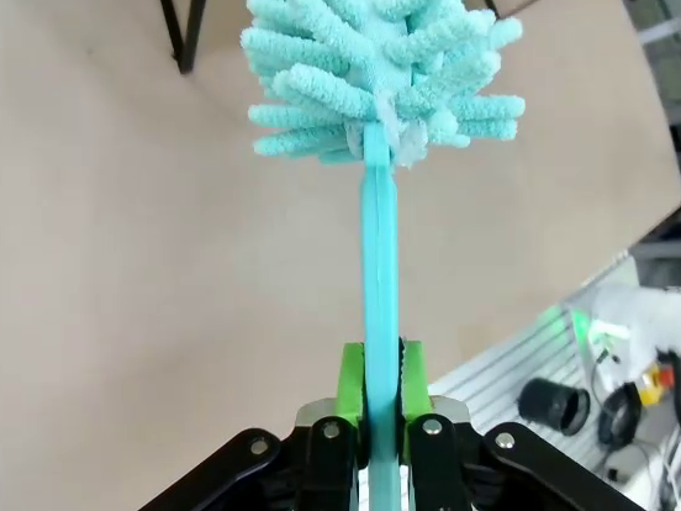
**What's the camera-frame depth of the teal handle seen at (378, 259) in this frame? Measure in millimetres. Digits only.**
120

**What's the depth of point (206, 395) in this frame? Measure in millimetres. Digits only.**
380

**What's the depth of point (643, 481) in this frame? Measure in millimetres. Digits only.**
715

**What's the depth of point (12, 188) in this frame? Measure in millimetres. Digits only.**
316

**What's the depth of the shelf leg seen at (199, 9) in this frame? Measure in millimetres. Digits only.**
262

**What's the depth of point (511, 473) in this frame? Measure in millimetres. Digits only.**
85

